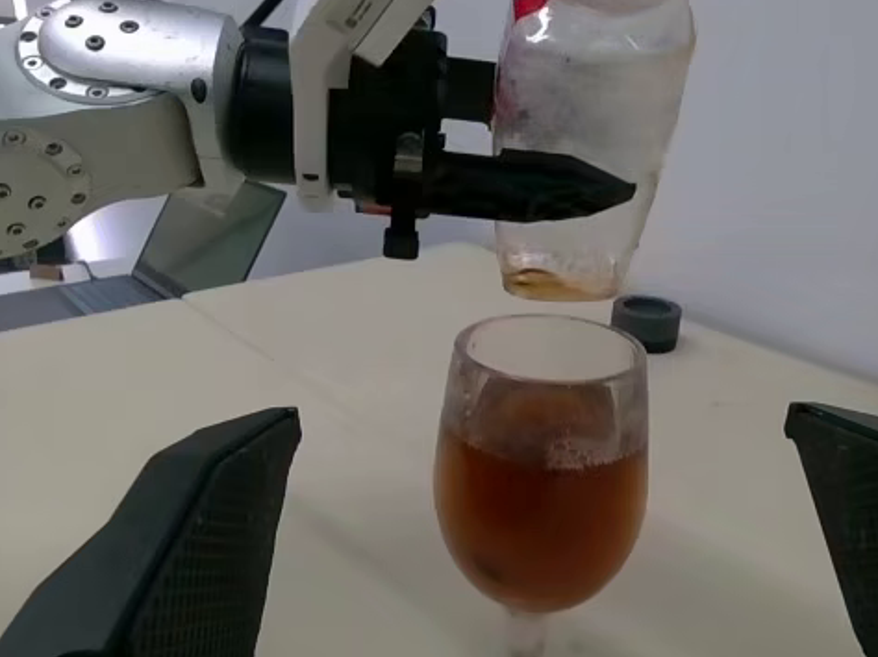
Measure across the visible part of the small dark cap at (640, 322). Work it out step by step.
True size ≈ 5.9 cm
Edge pixels: (610, 318), (678, 328)
Size in the image = √((678 - 610)² + (328 - 318)²) = 69 px
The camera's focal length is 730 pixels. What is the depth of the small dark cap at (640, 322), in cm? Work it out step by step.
Distance = focal length × true size / size in the image = 730 × 5.9 / 69 = 62.4 cm
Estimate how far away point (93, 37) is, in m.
0.224
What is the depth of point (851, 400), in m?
0.580
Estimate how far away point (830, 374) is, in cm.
62.4
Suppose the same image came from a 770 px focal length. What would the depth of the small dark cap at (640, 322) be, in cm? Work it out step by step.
Distance = focal length × true size / size in the image = 770 × 5.9 / 69 = 65.8 cm
